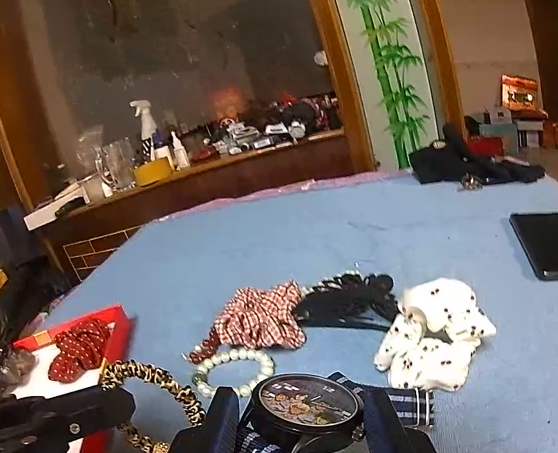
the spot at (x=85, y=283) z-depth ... 65cm
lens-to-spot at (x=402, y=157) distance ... 104cm
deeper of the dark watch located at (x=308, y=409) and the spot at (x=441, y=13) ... The spot at (x=441, y=13)
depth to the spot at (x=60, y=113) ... 127cm
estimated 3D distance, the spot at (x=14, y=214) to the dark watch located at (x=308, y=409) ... 162cm
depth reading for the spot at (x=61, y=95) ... 123cm
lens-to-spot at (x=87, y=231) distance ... 118cm
